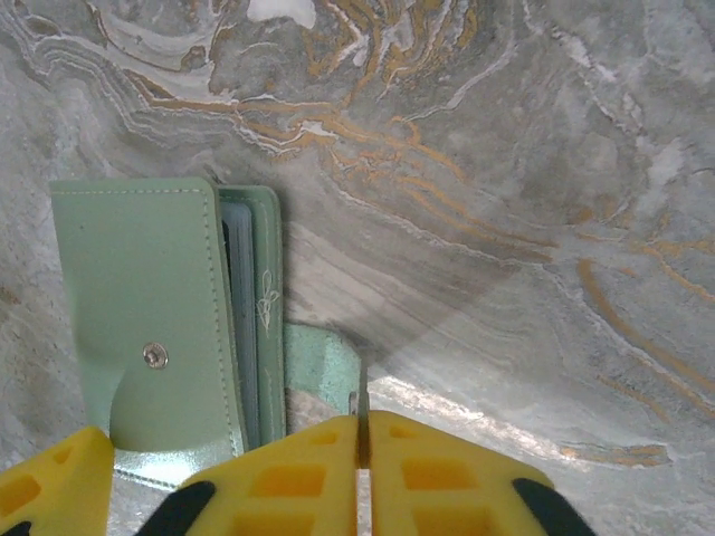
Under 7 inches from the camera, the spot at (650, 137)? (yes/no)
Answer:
yes
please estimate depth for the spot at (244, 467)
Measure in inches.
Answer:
2.7 inches
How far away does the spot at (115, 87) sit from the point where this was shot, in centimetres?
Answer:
14.3 centimetres
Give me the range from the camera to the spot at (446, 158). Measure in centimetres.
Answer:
11.1 centimetres
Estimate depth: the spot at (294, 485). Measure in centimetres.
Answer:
7.3 centimetres
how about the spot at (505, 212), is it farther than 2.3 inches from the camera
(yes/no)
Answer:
yes
